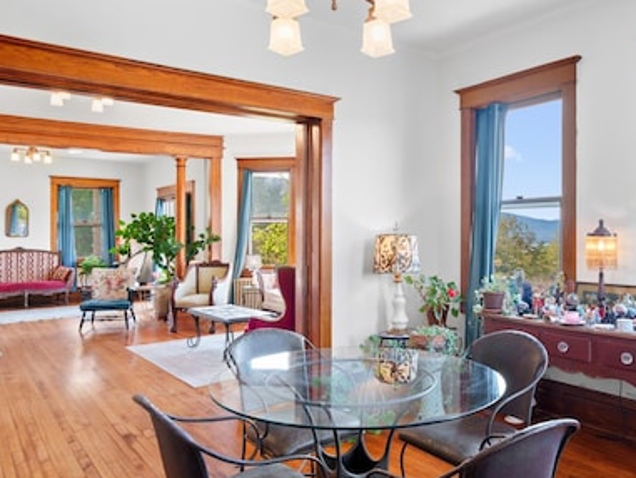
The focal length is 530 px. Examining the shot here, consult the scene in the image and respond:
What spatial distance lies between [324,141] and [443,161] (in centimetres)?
122

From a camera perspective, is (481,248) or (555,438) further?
(481,248)

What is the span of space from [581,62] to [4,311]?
32.8 feet

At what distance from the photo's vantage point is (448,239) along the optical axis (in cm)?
466

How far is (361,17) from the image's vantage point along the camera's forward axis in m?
3.94

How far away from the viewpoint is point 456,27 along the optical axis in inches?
162

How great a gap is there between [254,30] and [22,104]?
441 cm

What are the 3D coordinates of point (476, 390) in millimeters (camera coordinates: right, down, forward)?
(702, 666, 2271)

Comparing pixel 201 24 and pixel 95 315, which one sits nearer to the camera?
pixel 201 24

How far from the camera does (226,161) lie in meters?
9.02

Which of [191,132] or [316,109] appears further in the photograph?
[191,132]

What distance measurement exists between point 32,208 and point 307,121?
29.9ft

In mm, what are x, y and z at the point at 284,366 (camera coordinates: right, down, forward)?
(-161, 657, 2770)

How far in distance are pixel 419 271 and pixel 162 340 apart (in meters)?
4.08

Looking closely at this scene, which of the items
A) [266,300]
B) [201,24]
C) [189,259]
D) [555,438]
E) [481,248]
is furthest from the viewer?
[189,259]

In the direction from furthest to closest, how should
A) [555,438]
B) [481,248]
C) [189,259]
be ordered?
[189,259]
[481,248]
[555,438]

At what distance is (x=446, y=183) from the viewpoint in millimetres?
4668

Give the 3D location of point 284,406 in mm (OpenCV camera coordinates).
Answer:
(-123, 659, 2112)

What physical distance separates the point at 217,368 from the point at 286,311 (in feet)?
3.89

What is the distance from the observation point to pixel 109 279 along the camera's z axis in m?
8.24

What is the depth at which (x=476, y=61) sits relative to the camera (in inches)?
173

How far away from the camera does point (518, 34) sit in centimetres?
403

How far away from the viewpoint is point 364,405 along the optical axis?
2102mm
